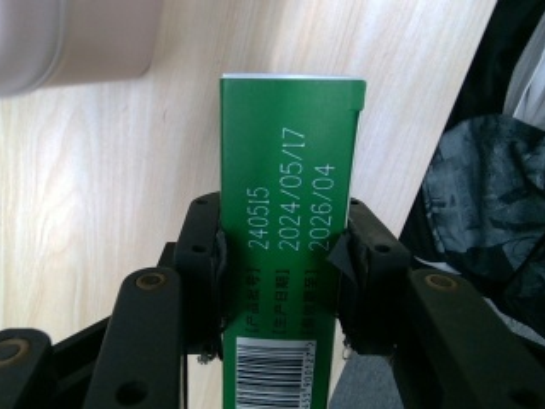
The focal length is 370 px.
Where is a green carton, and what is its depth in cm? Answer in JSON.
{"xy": [290, 212], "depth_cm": 8.7}
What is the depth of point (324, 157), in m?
0.08
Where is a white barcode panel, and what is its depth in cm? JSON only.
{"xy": [278, 374], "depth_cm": 9.8}
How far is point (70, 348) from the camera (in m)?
0.07
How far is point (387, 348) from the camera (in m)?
0.08
